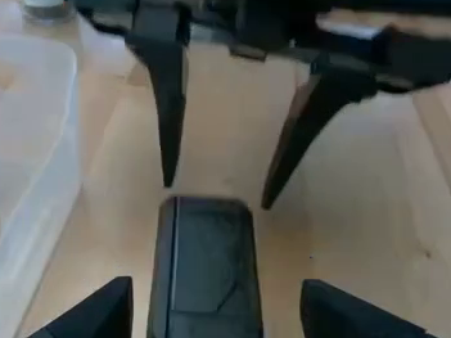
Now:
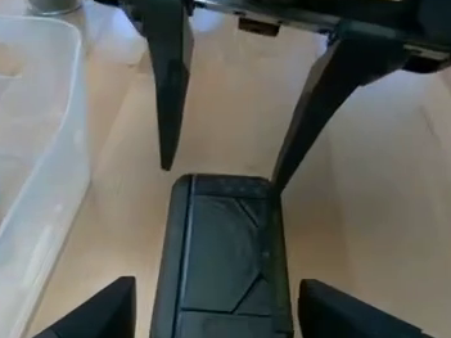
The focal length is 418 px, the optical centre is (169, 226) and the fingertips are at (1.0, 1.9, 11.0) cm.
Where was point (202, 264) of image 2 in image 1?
[188, 272]
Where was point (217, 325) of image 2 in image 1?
[202, 325]
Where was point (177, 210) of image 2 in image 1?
[166, 226]
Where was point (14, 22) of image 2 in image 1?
[14, 41]
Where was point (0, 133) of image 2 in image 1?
out of view
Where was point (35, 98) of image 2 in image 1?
[32, 111]
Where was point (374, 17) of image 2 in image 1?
[349, 51]
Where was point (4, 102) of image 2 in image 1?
[0, 112]
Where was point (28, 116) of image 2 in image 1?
[24, 125]
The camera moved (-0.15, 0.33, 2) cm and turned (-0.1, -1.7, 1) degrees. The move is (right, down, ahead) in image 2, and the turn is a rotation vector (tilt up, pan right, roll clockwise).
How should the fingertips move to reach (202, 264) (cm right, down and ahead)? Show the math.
Match in image 1: (188, 272)
Lens distortion: small
Without the rotation = (188, 272) rotated by (0.1, 1.7, -1) degrees = (201, 271)
Parallax in y = 271 − 264 = 7 px, too small to triangulate
Depth ≈ 10.0 cm
Right of the camera = (x − centre x) × depth ÷ focal length = (202 − 169) × 10.0 ÷ 418 = 0.8 cm
Down from the camera = (y − centre y) × depth ÷ focal length = (264 − 226) × 10.0 ÷ 418 = 0.9 cm
Offset = (right, down, depth) − fingertips = (0.8, 0.9, 10.0) − (1.0, 1.9, 11.0) = (-0.2, -1.0, -1.0) cm
If I closed now, would that point be between the fingertips? maybe
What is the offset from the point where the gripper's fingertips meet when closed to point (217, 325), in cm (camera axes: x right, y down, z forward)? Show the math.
Match in image 1: (202, 325)
Lens distortion: small
Without the rotation = (202, 325) rotated by (0.1, 1.7, -1) degrees = (216, 324)
Parallax in x = 216 − 217 = -1 px, too small to triangulate
Depth ≈ 9.0 cm
Right of the camera = (x − centre x) × depth ÷ focal length = (217 − 169) × 9.0 ÷ 418 = 1.0 cm
Down from the camera = (y − centre y) × depth ÷ focal length = (325 − 226) × 9.0 ÷ 418 = 2.1 cm
Offset = (right, down, depth) − fingertips = (1.0, 2.1, 9.0) − (1.0, 1.9, 11.0) = (0.0, 0.2, -2.0) cm
If I closed now, would that point be between the fingertips? yes
